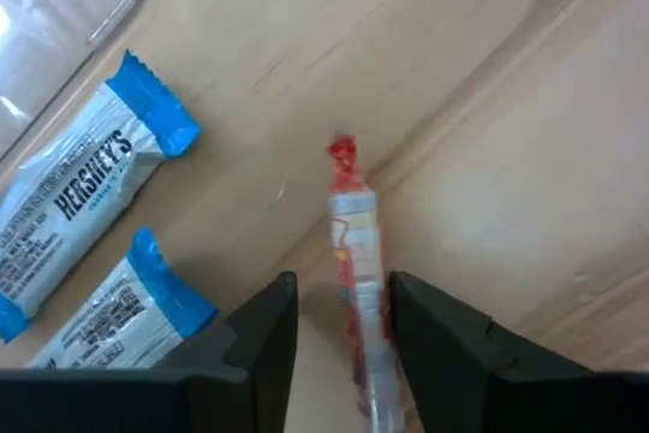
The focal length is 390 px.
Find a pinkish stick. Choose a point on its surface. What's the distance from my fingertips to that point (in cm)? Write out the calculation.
Where the fingertips would meet: at (347, 288), depth ~ 11.0 cm
Pinkish stick: at (357, 271), depth ~ 9.5 cm
Ahead = object depth - fingertip depth = 9.5 - 11.0 = -1.5 cm
Right of the fingertips ~ 0.1 cm
Down from the fingertips ~ -0.7 cm
Distance = sqrt(ahead**2 + right**2 + down**2) = sqrt((-1.5)**2 + 0.1**2 + (-0.7)**2) = 1.7 cm
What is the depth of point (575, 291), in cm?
10.1
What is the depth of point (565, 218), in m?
0.101
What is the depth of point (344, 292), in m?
0.098
